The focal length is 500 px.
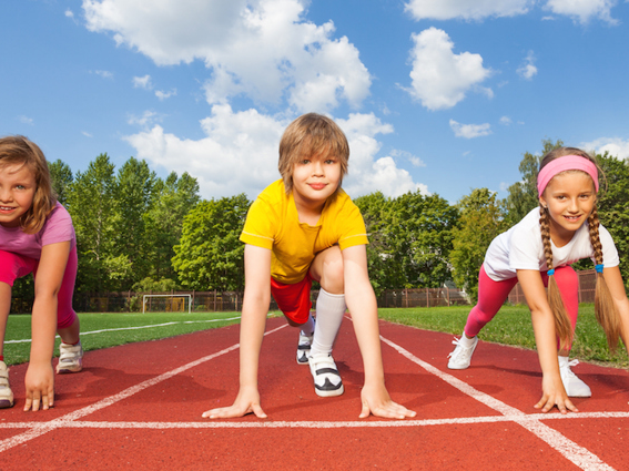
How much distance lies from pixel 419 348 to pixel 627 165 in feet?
145

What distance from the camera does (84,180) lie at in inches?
2211

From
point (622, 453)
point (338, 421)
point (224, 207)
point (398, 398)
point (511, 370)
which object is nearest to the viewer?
point (622, 453)

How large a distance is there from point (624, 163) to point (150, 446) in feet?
159

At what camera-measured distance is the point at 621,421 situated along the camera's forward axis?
95.1 inches

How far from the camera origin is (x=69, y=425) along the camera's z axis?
254cm

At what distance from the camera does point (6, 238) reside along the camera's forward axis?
322cm

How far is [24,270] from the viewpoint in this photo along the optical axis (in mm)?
3521

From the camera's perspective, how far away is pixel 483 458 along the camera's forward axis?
1.95 meters

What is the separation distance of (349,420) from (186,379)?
1.81 meters

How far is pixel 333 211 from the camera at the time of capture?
121 inches

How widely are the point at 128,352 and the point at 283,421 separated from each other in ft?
13.5

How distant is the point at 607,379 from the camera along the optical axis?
3.70 meters

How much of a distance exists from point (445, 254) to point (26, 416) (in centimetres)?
5216

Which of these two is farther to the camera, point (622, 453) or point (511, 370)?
point (511, 370)

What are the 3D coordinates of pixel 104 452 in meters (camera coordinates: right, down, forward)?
(-0.87, 0.91, 2.12)

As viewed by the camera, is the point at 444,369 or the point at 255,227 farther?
the point at 444,369

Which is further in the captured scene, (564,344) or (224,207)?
(224,207)

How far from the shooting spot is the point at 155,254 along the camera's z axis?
184 ft

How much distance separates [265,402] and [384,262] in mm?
47776

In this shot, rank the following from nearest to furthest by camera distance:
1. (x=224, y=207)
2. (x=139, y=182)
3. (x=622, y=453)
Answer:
(x=622, y=453) → (x=224, y=207) → (x=139, y=182)

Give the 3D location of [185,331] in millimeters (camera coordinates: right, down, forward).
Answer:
(-2636, 1993, 10392)

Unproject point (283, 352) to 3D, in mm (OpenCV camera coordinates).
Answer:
(-362, 1408, 5962)
